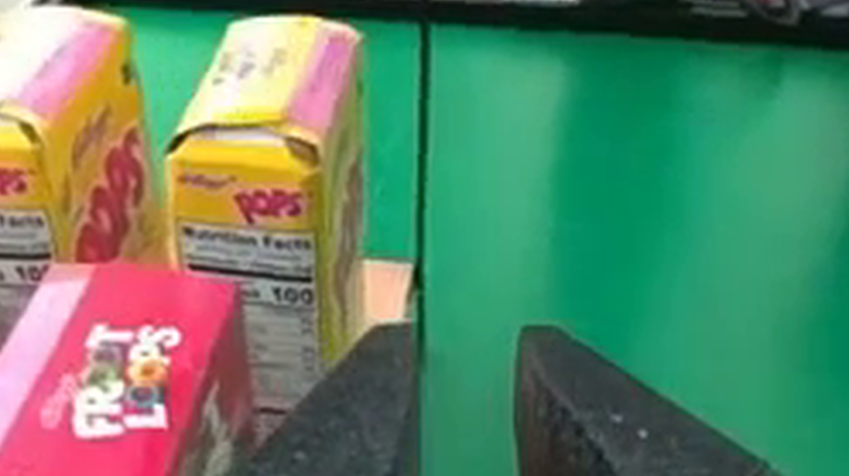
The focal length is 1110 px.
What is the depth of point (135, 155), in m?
0.35
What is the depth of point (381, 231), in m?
0.52
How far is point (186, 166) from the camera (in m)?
0.27
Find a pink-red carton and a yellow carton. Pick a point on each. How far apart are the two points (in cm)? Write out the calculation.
Pink-red carton: at (100, 429), depth ~ 19.4 cm
Yellow carton: at (268, 145), depth ~ 27.3 cm
Difference across the image ~ 5.7 cm
Depth difference = 27.3 - 19.4 = 7.9 cm
Straight-line distance = sqrt(difference across the image**2 + depth difference**2) = sqrt(5.7**2 + 7.9**2) = 9.7 cm
